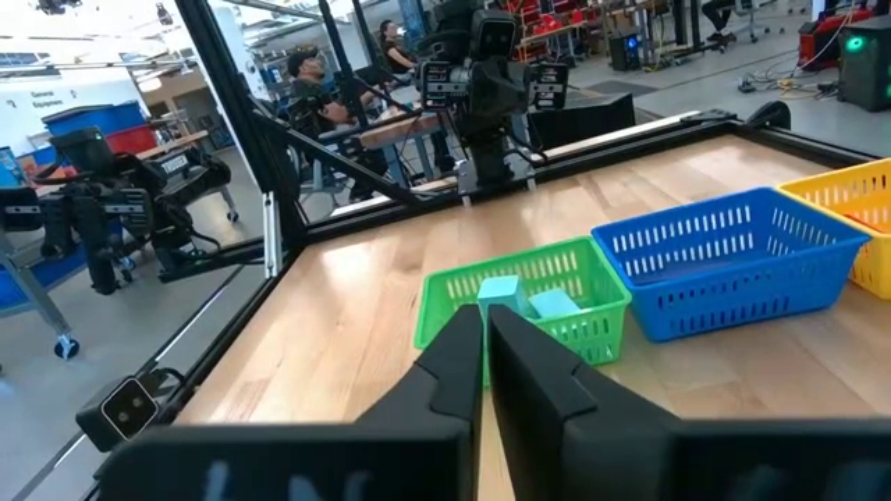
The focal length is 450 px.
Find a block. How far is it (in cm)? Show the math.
Position in the image: (552, 304)
Endpoints: (534, 308), (570, 299)
Span in the image = sqrt((570 - 534)^2 + (308 - 299)^2) = 37 px
Real span: about 2.9 cm
Depth = focal length * real span / span in the image = 450 * 2.9 / 37 = 35.3 cm
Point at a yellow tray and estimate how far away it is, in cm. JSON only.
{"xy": [849, 192], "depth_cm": 36.3}
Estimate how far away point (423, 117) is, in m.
1.920
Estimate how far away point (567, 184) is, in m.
0.690
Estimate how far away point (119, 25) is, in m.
3.830
